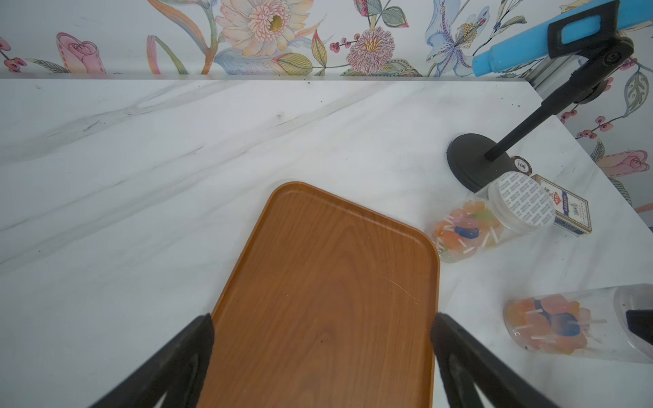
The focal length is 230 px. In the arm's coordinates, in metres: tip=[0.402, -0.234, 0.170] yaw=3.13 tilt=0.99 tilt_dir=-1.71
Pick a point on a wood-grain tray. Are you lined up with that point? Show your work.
Wood-grain tray: at (327, 305)
Spot straight below the gripper: (294, 332)
Gap right in the image ≈ 0.034 m
Gap up in the image ≈ 0.024 m
Image right, in the arm's axes = (cos(yaw), sin(yaw)) = (cos(3.13), sin(3.13)) = (-1.000, 0.012)
Image up, in the arm's axes = (-sin(yaw), cos(yaw)) = (-0.012, -1.000)
Move = gap right × image right + gap up × image up = 0.034 × (-1.000, 0.012) + 0.024 × (-0.012, -1.000) = (-0.034, -0.024) m
Goal = tip + move = (0.402, -0.234) + (-0.034, -0.024) = (0.368, -0.258) m
Distance to move = √((-0.034)² + (-0.024)²) = 0.042 m
Lined up (within 0.02 m)? 0.042 ≥ 0.02, so no
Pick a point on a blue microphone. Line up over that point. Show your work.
Blue microphone: at (524, 47)
Spot straight below the gripper: (294, 332)
Gap right in the image ≈ 0.231 m
Gap up in the image ≈ 0.263 m
Image right, in the arm's axes = (cos(yaw), sin(yaw)) = (cos(3.13), sin(3.13)) = (-1.000, 0.012)
Image up, in the arm's axes = (-sin(yaw), cos(yaw)) = (-0.012, -1.000)
Move = gap right × image right + gap up × image up = 0.231 × (-1.000, 0.012) + 0.263 × (-0.012, -1.000) = (-0.234, -0.260) m
Goal = tip + move = (0.402, -0.234) + (-0.234, -0.260) = (0.168, -0.494) m
Distance to move = √((-0.234)² + (-0.260)²) = 0.350 m
Lined up already (within 0.02 m)? 0.350 ≥ 0.02, so no
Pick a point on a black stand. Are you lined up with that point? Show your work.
Black stand: at (479, 160)
Spot straight below the gripper: (294, 332)
Gap right in the image ≈ 0.277 m
Gap up in the image ≈ 0.223 m
Image right, in the arm's axes = (cos(yaw), sin(yaw)) = (cos(3.13), sin(3.13)) = (-1.000, 0.012)
Image up, in the arm's axes = (-sin(yaw), cos(yaw)) = (-0.012, -1.000)
Move = gap right × image right + gap up × image up = 0.277 × (-1.000, 0.012) + 0.223 × (-0.012, -1.000) = (-0.280, -0.220) m
Goal = tip + move = (0.402, -0.234) + (-0.280, -0.220) = (0.122, -0.454) m
Distance to move = √((-0.280)² + (-0.220)²) = 0.356 m
Lined up (within 0.02 m)? 0.356 ≥ 0.02, so no
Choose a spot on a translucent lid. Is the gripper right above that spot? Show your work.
Translucent lid: at (522, 206)
Spot straight below the gripper: (294, 332)
Gap right in the image ≈ 0.183 m
Gap up in the image ≈ 0.089 m
Image right, in the arm's axes = (cos(yaw), sin(yaw)) = (cos(3.13), sin(3.13)) = (-1.000, 0.012)
Image up, in the arm's axes = (-sin(yaw), cos(yaw)) = (-0.012, -1.000)
Move = gap right × image right + gap up × image up = 0.183 × (-1.000, 0.012) + 0.089 × (-0.012, -1.000) = (-0.184, -0.087) m
Goal = tip + move = (0.402, -0.234) + (-0.184, -0.087) = (0.218, -0.321) m
Distance to move = √((-0.184)² + (-0.087)²) = 0.204 m
Lined up (within 0.02 m)? 0.204 ≥ 0.02, so no
